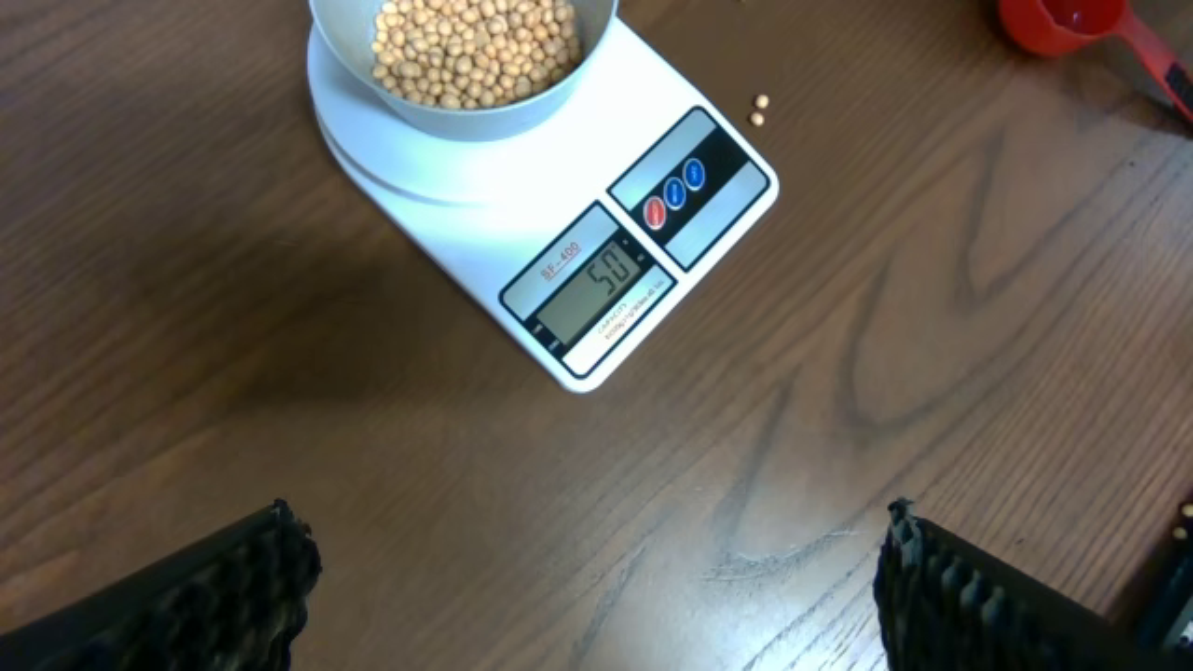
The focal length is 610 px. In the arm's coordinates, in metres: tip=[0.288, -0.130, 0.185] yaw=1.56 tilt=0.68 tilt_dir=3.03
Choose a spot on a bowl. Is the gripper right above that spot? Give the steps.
Bowl: at (433, 120)
Spot straight below the gripper: (562, 496)
Offset right in the picture ≈ -0.056 m
Offset up in the picture ≈ 0.143 m
Picture right, in the arm's axes = (cos(yaw), sin(yaw)) = (cos(1.56), sin(1.56)) = (0.011, 1.000)
Picture up, in the arm's axes = (-sin(yaw), cos(yaw)) = (-1.000, 0.011)
Move = offset right · picture right + offset up · picture up = -0.056 · (0.011, 1.000) + 0.143 · (-1.000, 0.011) = (-0.144, -0.054) m
New position = tip + move = (0.288, -0.130) + (-0.144, -0.054) = (0.144, -0.184) m
Length of the move = √((-0.144)² + (-0.054)²) = 0.154 m
Lined up (within 0.02 m)? 0.154 ≥ 0.02, so no
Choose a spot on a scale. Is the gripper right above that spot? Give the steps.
Scale: at (578, 217)
Spot straight below the gripper: (562, 496)
Offset right in the picture ≈ 0.004 m
Offset up in the picture ≈ 0.129 m
Picture right, in the arm's axes = (cos(yaw), sin(yaw)) = (cos(1.56), sin(1.56)) = (0.011, 1.000)
Picture up, in the arm's axes = (-sin(yaw), cos(yaw)) = (-1.000, 0.011)
Move = offset right · picture right + offset up · picture up = 0.004 · (0.011, 1.000) + 0.129 · (-1.000, 0.011) = (-0.129, 0.005) m
New position = tip + move = (0.288, -0.130) + (-0.129, 0.005) = (0.159, -0.125) m
Length of the move = √((-0.129)² + 0.005²) = 0.129 m
Lined up (within 0.02 m)? 0.129 ≥ 0.02, so no
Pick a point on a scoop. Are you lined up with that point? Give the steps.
Scoop: at (1054, 27)
Spot straight below the gripper: (562, 496)
Offset right in the picture ≈ 0.258 m
Offset up in the picture ≈ 0.249 m
Picture right, in the arm's axes = (cos(yaw), sin(yaw)) = (cos(1.56), sin(1.56)) = (0.011, 1.000)
Picture up, in the arm's axes = (-sin(yaw), cos(yaw)) = (-1.000, 0.011)
Move = offset right · picture right + offset up · picture up = 0.258 · (0.011, 1.000) + 0.249 · (-1.000, 0.011) = (-0.246, 0.261) m
New position = tip + move = (0.288, -0.130) + (-0.246, 0.261) = (0.042, 0.131) m
Length of the move = √((-0.246)² + 0.261²) = 0.359 m
Lined up (within 0.02 m)? 0.359 ≥ 0.02, so no
